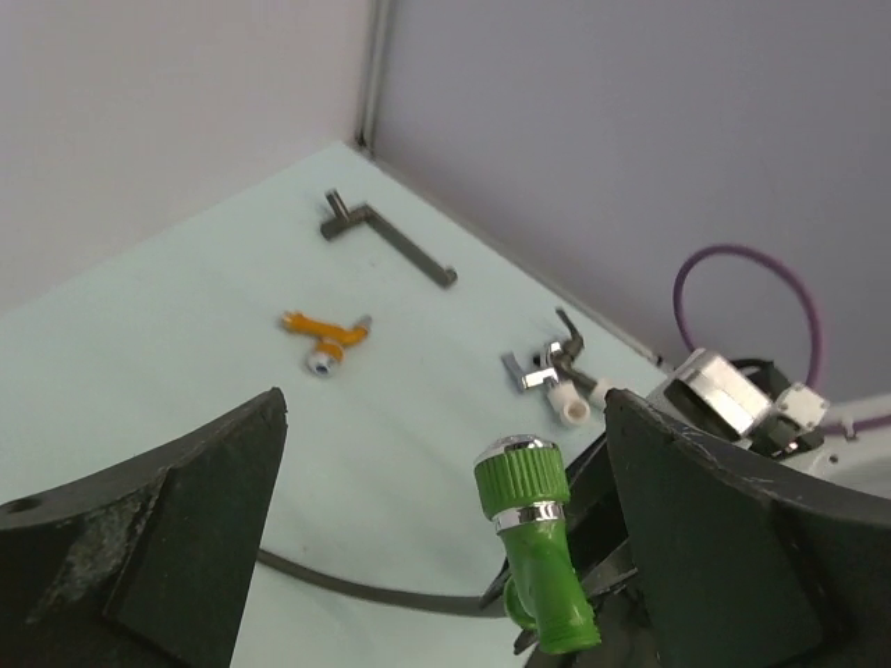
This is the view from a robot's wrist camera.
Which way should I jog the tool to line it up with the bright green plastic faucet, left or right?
right

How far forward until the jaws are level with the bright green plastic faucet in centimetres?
~1.4 centimeters

